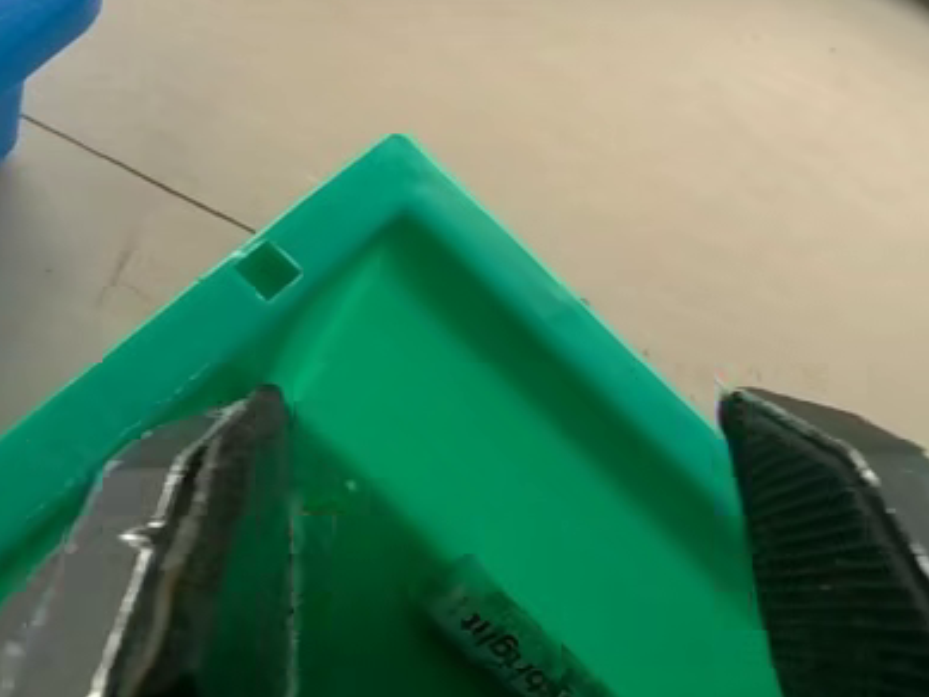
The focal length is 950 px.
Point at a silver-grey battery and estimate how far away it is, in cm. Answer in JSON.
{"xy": [526, 664], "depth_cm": 17.0}
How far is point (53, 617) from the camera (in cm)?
6.3
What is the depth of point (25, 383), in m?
0.176
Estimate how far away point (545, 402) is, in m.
0.138
